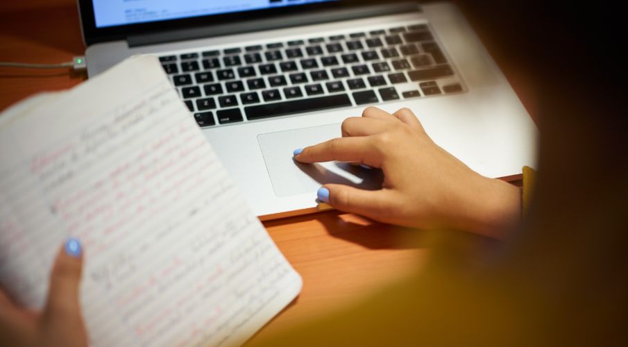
Operator: Longest side of the laptop keyboard @ [311, 73] — how long?
[a] 25 centimeters [b] 50 centimeters [c] 97 centimeters
Robot: a
Operator: Longest side of the keyboard key @ [297, 106] — how long?
[a] 36 centimeters [b] 5 centimeters [c] 18 centimeters [d] 9 centimeters
Robot: d
Operator: Work out how far the laptop keyboard @ [311, 73] is from the keyboard key @ [297, 106].
[a] 7 centimeters [b] 4 centimeters [c] 2 centimeters [d] 1 centimeter
Robot: b
